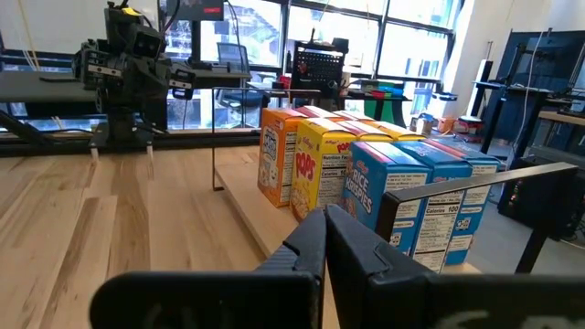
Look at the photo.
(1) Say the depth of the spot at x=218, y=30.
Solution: Around 3.15 metres
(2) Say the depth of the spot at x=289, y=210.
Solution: Around 0.40 metres
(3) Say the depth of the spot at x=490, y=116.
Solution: Around 3.54 metres
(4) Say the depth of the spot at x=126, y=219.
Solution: Around 0.42 metres
